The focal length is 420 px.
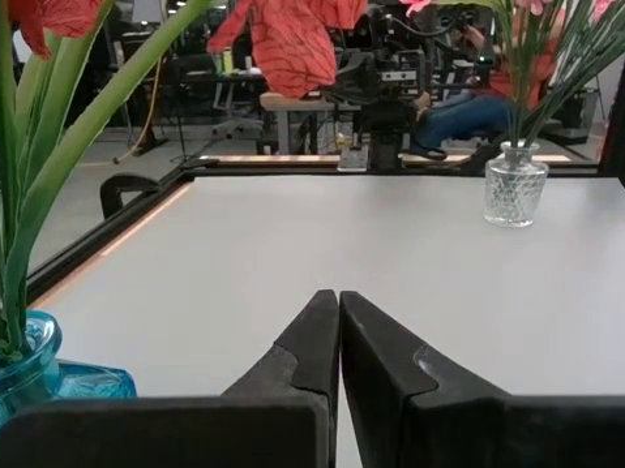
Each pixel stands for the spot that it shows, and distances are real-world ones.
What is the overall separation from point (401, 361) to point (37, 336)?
0.152m

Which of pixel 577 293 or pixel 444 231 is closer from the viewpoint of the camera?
pixel 577 293

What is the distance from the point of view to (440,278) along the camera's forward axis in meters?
0.436

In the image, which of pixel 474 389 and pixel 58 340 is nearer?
pixel 474 389

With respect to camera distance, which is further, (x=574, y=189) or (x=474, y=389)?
(x=574, y=189)

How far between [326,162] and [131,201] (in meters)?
0.361

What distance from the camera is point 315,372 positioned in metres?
0.065

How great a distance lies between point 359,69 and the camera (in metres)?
0.523

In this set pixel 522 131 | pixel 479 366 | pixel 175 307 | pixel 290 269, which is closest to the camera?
pixel 479 366

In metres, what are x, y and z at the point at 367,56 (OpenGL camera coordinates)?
(0.066, 0.216, -0.518)

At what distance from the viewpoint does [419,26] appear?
515mm

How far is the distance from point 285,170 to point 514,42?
0.442m

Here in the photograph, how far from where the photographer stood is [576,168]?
72.4 centimetres

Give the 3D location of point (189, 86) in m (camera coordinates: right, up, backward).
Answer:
(-1.321, 1.583, -4.500)

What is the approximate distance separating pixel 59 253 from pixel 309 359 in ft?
1.684

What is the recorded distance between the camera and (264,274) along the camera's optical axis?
455mm

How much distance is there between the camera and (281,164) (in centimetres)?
81.7

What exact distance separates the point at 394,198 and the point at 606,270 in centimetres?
28.6

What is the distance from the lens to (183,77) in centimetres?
436.6

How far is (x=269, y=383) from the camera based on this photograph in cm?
6.1

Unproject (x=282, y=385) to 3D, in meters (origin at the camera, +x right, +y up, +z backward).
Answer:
(-0.004, -0.022, -0.061)

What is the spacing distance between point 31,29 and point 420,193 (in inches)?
23.96

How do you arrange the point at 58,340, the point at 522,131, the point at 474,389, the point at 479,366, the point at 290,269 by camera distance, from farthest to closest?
the point at 522,131 > the point at 290,269 > the point at 479,366 > the point at 58,340 > the point at 474,389
